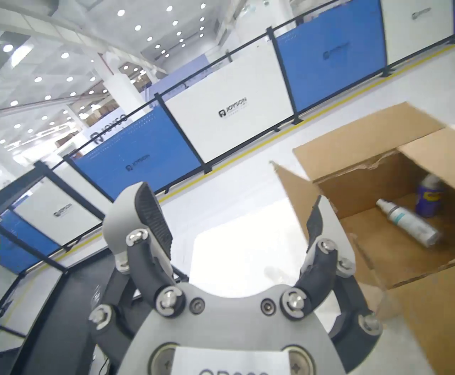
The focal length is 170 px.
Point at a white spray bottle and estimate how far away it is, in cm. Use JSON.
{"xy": [407, 222], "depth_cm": 32.8}
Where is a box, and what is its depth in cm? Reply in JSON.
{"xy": [355, 149], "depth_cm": 37.3}
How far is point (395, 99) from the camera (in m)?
1.78
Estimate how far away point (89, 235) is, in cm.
274.4
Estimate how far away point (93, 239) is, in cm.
254.6
